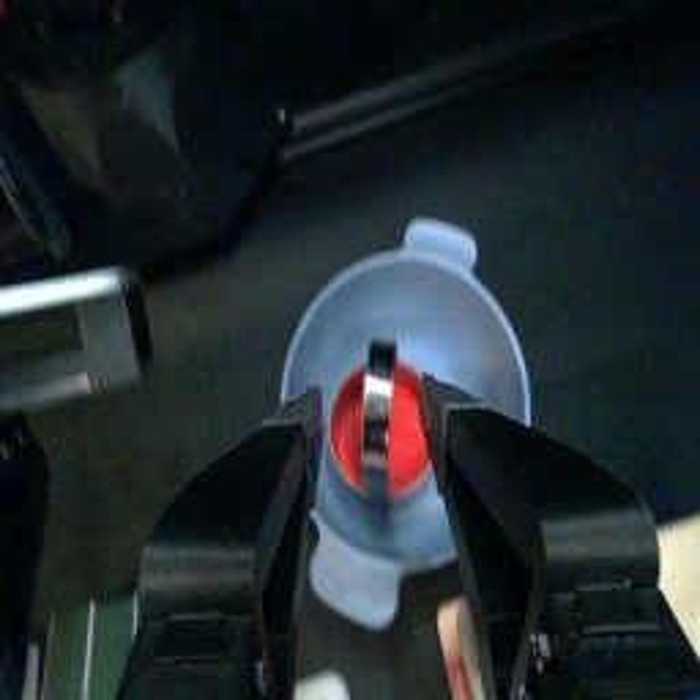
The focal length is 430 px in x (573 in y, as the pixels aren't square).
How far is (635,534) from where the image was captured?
0.234 ft

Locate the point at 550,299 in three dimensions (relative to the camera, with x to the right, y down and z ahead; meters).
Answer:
(0.128, -0.023, 0.275)

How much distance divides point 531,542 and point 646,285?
255mm

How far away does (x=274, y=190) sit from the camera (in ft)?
1.094

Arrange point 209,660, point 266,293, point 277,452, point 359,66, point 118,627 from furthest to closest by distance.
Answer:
point 359,66 → point 266,293 → point 118,627 → point 277,452 → point 209,660

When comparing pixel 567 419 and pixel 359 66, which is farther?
pixel 359 66

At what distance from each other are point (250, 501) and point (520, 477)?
0.053 metres

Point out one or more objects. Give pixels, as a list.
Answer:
- bowl [414, 411]

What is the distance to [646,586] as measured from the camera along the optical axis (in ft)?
0.233

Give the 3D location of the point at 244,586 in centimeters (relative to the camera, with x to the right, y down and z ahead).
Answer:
(-1.8, 3.0, 7.1)

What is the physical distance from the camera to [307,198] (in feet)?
1.073

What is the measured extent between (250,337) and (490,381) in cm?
15.5

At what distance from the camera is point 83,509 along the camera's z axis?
10.21 inches

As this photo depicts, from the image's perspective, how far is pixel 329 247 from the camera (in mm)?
308

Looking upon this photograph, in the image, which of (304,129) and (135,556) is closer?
(135,556)

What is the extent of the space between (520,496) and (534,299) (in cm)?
21.9

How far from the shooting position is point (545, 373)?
0.258 meters

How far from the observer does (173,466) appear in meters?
0.263
